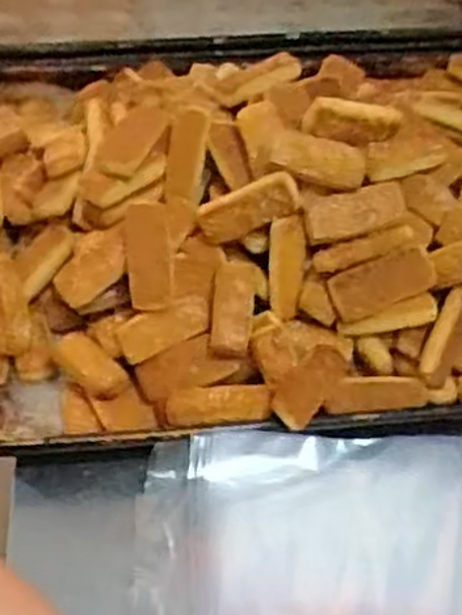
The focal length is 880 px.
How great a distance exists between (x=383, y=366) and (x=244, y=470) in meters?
0.142

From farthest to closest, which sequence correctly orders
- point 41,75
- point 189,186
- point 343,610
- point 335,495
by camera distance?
point 41,75, point 189,186, point 335,495, point 343,610

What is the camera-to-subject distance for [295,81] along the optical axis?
2.308 ft

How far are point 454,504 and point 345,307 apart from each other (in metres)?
0.160

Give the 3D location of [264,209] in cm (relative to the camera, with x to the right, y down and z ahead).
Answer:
(2.4, -6.8, 63.0)

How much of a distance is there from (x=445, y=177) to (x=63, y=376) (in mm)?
328

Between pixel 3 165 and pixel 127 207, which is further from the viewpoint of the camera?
pixel 3 165

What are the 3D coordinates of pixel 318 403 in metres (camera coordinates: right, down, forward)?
(0.060, 0.067, 0.606)

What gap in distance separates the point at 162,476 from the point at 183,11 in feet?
1.928

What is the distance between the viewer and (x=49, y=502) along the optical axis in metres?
0.626

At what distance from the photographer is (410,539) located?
586 millimetres

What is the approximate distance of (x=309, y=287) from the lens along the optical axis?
2.101ft

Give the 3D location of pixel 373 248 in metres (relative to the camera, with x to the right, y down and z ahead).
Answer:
(0.101, -0.041, 0.635)

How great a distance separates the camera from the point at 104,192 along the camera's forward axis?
0.667m

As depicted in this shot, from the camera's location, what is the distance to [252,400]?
0.608m

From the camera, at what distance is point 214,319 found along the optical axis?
0.626 meters

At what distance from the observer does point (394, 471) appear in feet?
2.023

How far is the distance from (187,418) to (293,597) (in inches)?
5.60

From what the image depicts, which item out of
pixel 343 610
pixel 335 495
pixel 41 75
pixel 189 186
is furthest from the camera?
pixel 41 75

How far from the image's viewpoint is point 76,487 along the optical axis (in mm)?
628

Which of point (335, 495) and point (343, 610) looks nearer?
point (343, 610)

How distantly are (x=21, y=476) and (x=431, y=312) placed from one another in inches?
12.65

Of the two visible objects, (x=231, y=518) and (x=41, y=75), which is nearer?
(x=231, y=518)
